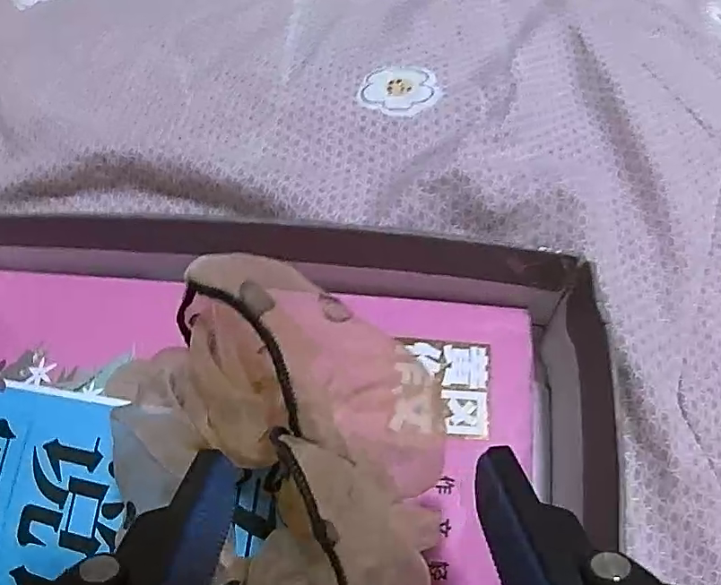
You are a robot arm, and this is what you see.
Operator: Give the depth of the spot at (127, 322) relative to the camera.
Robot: Looks like 7.2 inches.
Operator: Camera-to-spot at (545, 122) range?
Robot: About 8.7 inches.
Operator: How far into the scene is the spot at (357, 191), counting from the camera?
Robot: About 8.1 inches.
